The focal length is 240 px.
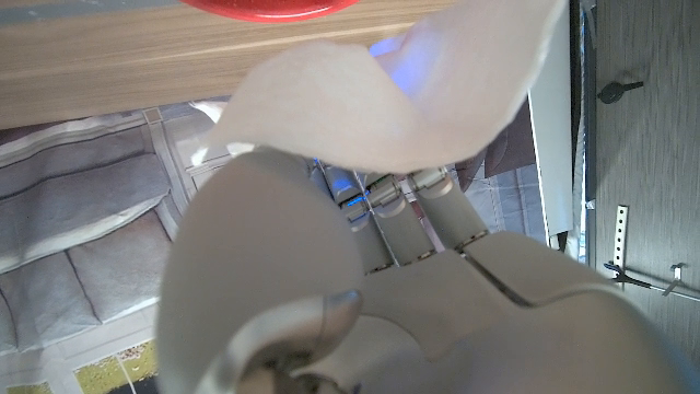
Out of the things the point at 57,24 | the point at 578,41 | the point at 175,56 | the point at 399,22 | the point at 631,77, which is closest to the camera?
the point at 57,24

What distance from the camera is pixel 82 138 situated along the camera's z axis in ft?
1.470

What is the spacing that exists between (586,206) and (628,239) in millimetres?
234

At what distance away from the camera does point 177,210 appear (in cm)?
48.4

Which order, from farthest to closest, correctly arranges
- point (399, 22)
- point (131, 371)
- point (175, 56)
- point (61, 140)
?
point (131, 371), point (61, 140), point (399, 22), point (175, 56)

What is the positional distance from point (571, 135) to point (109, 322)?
81.78 inches

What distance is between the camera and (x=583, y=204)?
146.3cm

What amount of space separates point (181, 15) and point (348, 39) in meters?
0.211

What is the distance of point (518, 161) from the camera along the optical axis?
59.3 cm

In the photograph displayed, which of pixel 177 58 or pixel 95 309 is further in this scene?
pixel 95 309

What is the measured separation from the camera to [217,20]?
25.9 cm

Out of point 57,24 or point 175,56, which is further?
point 175,56

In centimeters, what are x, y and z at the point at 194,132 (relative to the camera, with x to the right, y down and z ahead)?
(-29.6, -12.9, 47.5)

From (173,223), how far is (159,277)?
104 mm

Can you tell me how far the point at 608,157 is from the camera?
1.312m

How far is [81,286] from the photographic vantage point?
0.458 meters

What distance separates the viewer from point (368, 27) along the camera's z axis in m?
0.341

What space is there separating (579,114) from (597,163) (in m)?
0.277

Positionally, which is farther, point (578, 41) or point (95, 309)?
point (578, 41)

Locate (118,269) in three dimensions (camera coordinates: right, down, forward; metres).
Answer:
(-0.437, 0.115, 0.468)

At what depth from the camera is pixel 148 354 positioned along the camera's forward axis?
1.631 ft

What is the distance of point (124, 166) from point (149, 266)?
7.14 inches

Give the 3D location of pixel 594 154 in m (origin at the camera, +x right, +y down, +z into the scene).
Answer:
(1.405, -0.259, 1.376)
